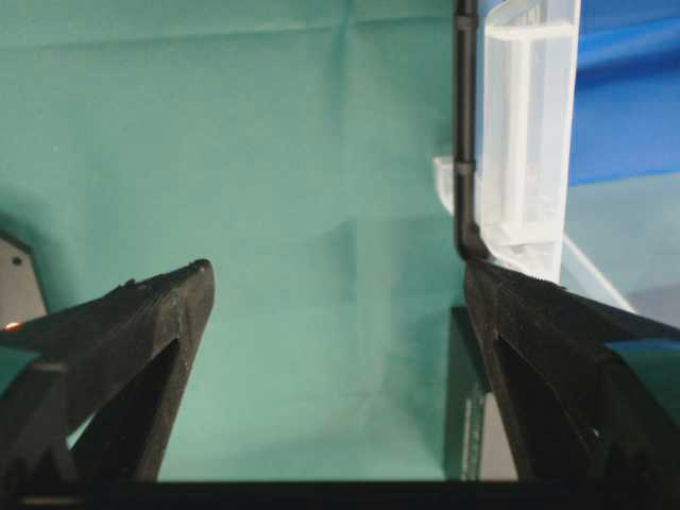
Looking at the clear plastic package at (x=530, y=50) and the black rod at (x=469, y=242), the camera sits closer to the clear plastic package.
